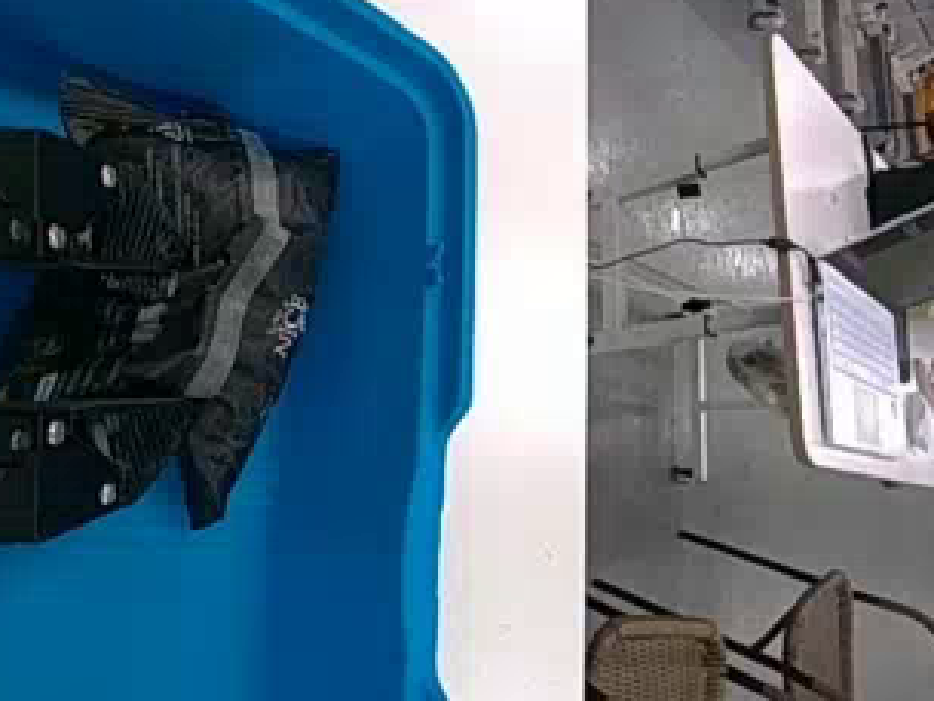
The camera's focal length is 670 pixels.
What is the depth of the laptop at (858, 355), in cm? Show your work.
Physical size ≈ 24.3 cm
Endpoints: (853, 283), (866, 454)
Size in the image = √((866 − 853)² + (454 − 283)²) = 171 px
Distance from the camera = focal length × physical size / size in the image = 670 × 24.3 / 171 = 95.2 cm
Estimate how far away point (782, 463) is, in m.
2.58
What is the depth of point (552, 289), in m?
0.38
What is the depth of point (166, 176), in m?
0.19
